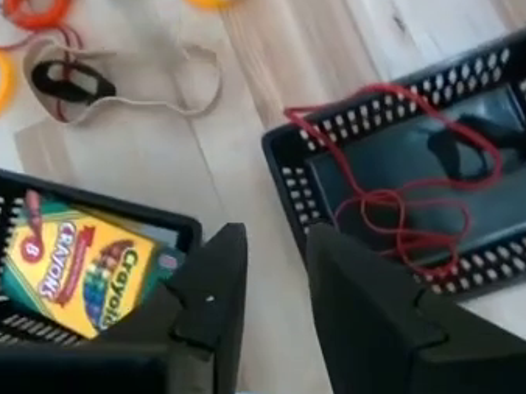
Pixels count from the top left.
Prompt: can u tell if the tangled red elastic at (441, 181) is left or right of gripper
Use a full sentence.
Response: To line up with the tangled red elastic at (441, 181), the gripper must shift right.

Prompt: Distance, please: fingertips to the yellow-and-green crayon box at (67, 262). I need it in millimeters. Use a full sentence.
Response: The distance from the fingertips to the yellow-and-green crayon box at (67, 262) is 241 millimeters.

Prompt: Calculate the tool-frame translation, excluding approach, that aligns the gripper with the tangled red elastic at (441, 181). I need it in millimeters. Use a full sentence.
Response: To line the gripper up with the tangled red elastic at (441, 181) in its own frame, it should move 112 millimeters right and 60 millimeters down.

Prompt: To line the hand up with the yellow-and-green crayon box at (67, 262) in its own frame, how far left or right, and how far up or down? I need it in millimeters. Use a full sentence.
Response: The sideways and vertical offset from the gripper's axis to the yellow-and-green crayon box at (67, 262) is 113 millimeters left and 118 millimeters down.

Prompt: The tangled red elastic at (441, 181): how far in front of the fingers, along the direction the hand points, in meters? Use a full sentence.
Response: Measured along the approach axis, the fingertips are short of the tangled red elastic at (441, 181) by 0.173 meters.

